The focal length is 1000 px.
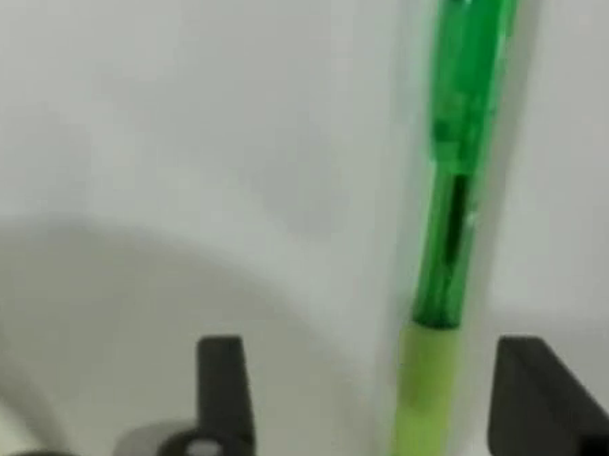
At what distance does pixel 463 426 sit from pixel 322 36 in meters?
0.10

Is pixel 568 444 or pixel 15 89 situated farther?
pixel 15 89

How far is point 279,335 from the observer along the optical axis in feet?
0.73

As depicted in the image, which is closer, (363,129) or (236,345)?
(236,345)

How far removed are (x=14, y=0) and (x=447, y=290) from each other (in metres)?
0.11

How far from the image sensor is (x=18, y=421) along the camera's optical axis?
0.15 m

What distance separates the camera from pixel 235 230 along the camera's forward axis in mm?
212

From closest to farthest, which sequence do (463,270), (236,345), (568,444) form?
(568,444)
(236,345)
(463,270)

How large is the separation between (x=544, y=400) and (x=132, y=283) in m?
0.10

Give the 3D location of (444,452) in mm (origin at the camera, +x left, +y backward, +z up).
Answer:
(-32, -236, -53)

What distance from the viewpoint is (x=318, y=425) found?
0.754 ft

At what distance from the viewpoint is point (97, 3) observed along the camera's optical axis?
0.19 metres

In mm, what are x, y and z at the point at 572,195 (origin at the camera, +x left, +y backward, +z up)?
(-55, -218, 6)

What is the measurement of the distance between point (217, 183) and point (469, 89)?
2.09 inches

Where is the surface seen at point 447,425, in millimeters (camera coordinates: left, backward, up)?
(-32, -228, -45)

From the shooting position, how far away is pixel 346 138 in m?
0.21

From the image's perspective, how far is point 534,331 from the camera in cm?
22.8

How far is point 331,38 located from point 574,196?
0.06 metres

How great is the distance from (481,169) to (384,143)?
0.02 m

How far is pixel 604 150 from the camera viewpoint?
21.5cm

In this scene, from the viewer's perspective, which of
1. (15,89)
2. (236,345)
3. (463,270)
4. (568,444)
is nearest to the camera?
(568,444)

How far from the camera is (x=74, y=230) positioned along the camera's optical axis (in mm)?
207
